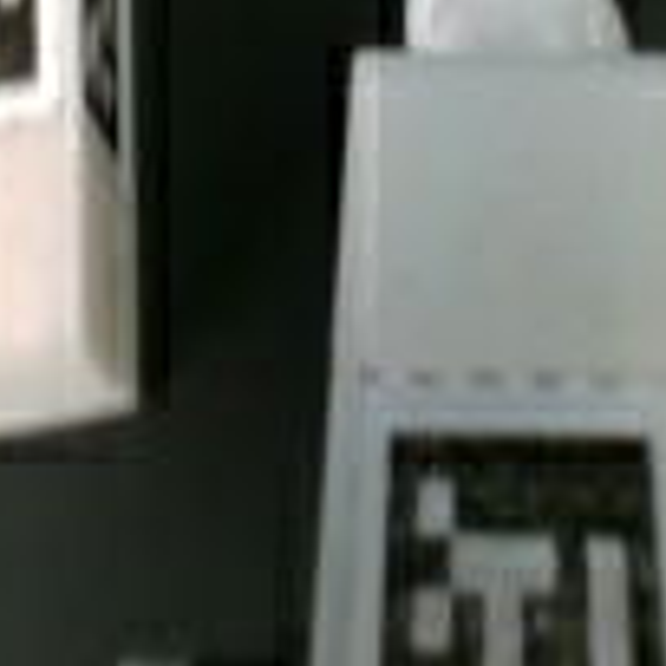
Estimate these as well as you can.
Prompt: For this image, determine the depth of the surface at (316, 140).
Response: It's 16.5 centimeters away.

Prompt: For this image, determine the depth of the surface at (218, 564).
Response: It's 15.9 centimeters away.

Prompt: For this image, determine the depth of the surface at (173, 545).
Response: It's 16.0 centimeters away.

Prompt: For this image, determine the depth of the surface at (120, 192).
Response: It's 15.9 centimeters away.

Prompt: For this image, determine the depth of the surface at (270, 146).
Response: It's 16.6 centimeters away.

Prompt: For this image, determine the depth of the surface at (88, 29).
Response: It's 14.6 centimeters away.

